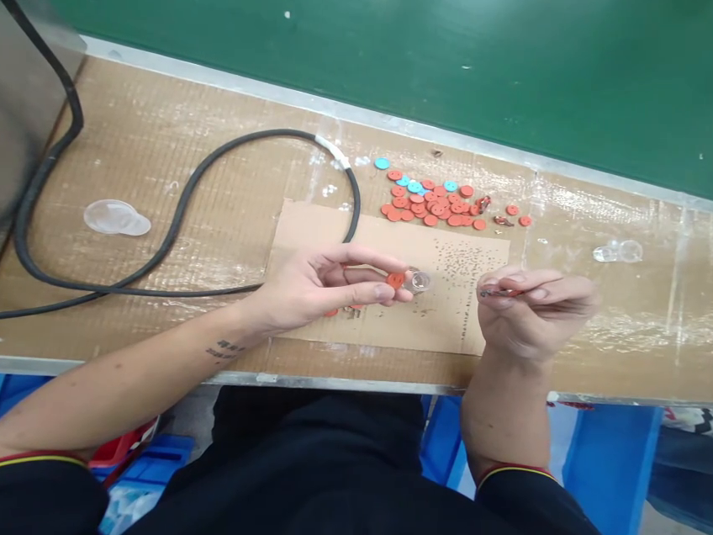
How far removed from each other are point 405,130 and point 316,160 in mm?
128

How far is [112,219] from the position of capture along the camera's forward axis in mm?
225

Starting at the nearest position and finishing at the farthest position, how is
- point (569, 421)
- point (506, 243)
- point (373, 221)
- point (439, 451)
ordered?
1. point (373, 221)
2. point (506, 243)
3. point (439, 451)
4. point (569, 421)

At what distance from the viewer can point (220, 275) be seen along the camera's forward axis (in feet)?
0.872

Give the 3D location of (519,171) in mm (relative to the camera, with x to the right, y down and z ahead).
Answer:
(219, -171, 368)

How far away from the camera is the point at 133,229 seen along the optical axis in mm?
232

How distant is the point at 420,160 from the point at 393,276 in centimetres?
24.2

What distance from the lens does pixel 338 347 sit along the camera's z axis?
286 mm

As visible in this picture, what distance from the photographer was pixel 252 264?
0.276 metres

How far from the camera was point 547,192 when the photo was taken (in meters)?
0.375

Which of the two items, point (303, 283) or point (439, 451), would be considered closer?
point (303, 283)

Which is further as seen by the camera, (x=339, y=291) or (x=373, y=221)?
(x=373, y=221)

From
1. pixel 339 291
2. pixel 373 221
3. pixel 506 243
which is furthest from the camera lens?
pixel 506 243

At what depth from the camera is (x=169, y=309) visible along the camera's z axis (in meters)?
0.254

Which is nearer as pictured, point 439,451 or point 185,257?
point 185,257

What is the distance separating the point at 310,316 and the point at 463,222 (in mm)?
256

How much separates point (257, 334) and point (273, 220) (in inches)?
6.32

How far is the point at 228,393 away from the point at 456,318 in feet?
1.271

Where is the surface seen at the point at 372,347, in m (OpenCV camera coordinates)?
(0.018, 0.120, 0.292)

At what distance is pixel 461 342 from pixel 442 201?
227 mm

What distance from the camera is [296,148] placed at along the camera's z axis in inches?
11.79

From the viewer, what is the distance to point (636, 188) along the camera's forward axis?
1.374ft

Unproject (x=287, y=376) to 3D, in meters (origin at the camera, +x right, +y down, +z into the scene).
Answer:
(-0.074, 0.155, 0.274)
